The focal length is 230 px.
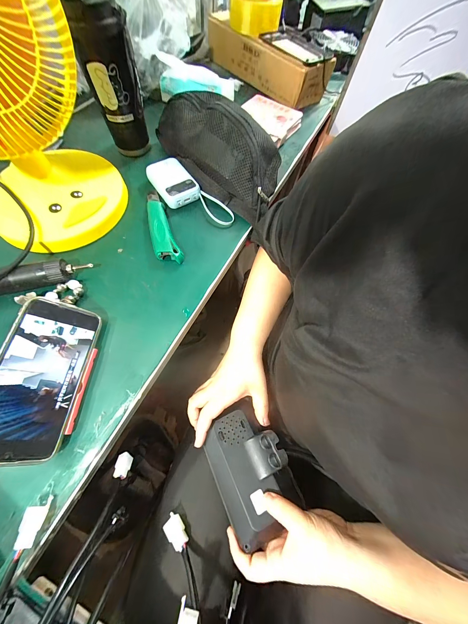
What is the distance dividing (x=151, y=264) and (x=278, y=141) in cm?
39.0

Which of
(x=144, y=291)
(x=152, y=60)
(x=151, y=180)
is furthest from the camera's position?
(x=152, y=60)

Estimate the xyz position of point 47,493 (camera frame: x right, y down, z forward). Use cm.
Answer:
(-19.6, 19.1, 24.1)

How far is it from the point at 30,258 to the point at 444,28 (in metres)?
0.814

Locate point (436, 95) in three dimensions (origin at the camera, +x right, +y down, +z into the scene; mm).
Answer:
(119, -128, 134)

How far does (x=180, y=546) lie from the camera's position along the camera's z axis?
0.263 metres

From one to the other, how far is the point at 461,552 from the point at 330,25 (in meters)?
1.093

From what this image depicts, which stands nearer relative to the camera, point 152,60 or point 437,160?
point 437,160

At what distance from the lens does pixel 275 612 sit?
0.888 feet

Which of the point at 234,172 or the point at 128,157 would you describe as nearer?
the point at 234,172

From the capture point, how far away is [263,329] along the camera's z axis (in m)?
0.350

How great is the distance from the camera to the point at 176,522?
281 millimetres

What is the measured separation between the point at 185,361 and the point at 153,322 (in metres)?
0.758

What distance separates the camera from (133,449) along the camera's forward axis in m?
0.815

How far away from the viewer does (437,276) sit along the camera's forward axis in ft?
0.465

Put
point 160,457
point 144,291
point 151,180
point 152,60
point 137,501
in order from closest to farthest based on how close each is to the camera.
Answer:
point 144,291 → point 151,180 → point 152,60 → point 137,501 → point 160,457

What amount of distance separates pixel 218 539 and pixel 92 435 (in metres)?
0.200

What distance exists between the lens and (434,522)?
0.198 meters

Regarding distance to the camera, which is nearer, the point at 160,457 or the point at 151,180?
the point at 151,180

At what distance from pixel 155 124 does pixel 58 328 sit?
17.30 inches

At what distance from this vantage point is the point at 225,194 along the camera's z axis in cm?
41.1

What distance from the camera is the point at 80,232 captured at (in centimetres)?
36.0

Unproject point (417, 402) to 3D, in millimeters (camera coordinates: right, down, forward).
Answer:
(136, 67, 170)
